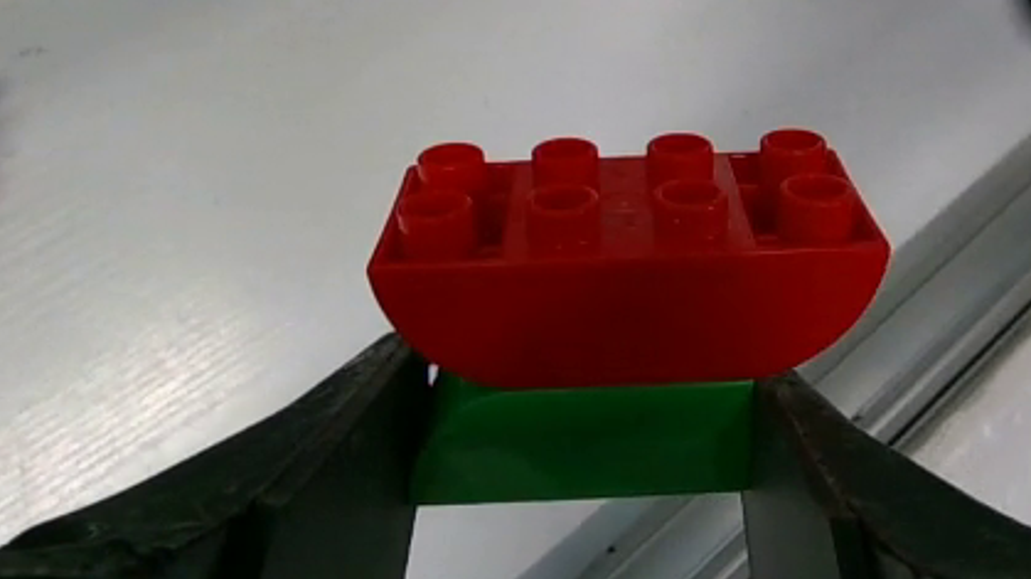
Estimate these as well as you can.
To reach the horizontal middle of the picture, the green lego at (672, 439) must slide left.
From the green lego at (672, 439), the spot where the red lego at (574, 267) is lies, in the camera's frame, 1.3 centimetres to the left, 2.3 centimetres up and 1.4 centimetres back.
